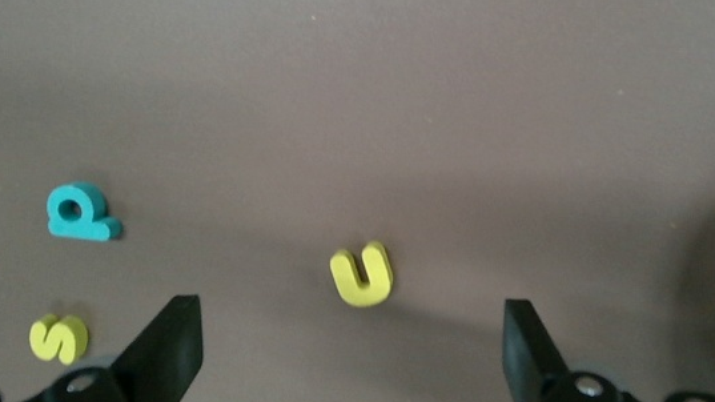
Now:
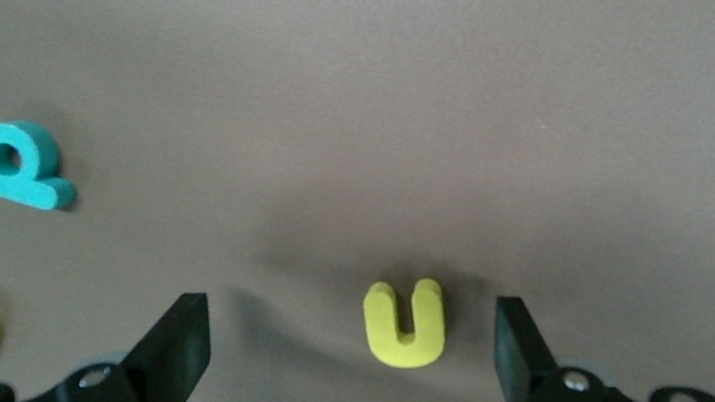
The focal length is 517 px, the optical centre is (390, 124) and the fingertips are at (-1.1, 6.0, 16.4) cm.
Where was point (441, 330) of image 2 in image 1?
[386, 275]
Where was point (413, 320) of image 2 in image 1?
[366, 271]
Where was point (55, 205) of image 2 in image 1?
[109, 237]
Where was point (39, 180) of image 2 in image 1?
[95, 221]
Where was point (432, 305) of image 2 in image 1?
[376, 258]
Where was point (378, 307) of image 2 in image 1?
[341, 267]
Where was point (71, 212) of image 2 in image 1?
[121, 240]
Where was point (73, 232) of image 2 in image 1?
[125, 254]
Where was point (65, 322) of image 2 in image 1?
[131, 319]
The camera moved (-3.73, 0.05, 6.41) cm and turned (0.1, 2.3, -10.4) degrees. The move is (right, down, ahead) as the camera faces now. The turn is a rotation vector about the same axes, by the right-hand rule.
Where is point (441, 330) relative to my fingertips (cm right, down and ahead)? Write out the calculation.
In image 1: (386, 275)
Lens distortion: small
With the camera's turn undone = (386, 275) rotated by (-0.1, -2.3, 10.4) degrees = (338, 271)
Parallax in x = 338 - 441 = -103 px
Pixels from centre = 338 - 390 = -52 px
Depth = (focal length * move right - pixels from centre * move ahead) / parallax = (517 * (-3.73) - (-52) * 6.41) / (-103) = (-1928.41 - (-333.32)) / (-103) = -1595.09 / (-103) = 15.5 cm
Right of the camera = (x - centre x) * depth / focal length = (441 - 390) * 15.5 / 517 = 1.5 cm
Down from the camera = (y - centre y) * depth / focal length = (330 - 124) * 15.5 / 517 = 6.2 cm
From the fingertips = (right, down, depth) - fingertips = (1.5, 6.2, 15.5) - (-1.1, 6.0, 16.4) = (2.6, 0.2, -0.9) cm
Is that point where the fingertips would close? maybe
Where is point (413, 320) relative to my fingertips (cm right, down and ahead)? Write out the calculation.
In image 1: (366, 271)
Lens distortion: small
With the camera's turn undone = (366, 271) rotated by (-0.1, -2.3, 10.4) degrees = (319, 264)
Parallax in x = 319 - 413 = -94 px
Pixels from centre = 319 - 390 = -71 px
Depth = (focal length * move right - pixels from centre * move ahead) / parallax = (517 * (-3.73) - (-71) * 6.41) / (-94) = (-1928.41 - (-455.11)) / (-94) = -1473.3 / (-94) = 15.7 cm
Right of the camera = (x - centre x) * depth / focal length = (413 - 390) * 15.7 / 517 = 0.7 cm
Down from the camera = (y - centre y) * depth / focal length = (320 - 124) * 15.7 / 517 = 6.0 cm
From the fingertips = (right, down, depth) - fingertips = (0.7, 6.0, 15.7) - (-1.1, 6.0, 16.4) = (1.8, 0.0, -0.7) cm
Is that point where the fingertips would close? yes
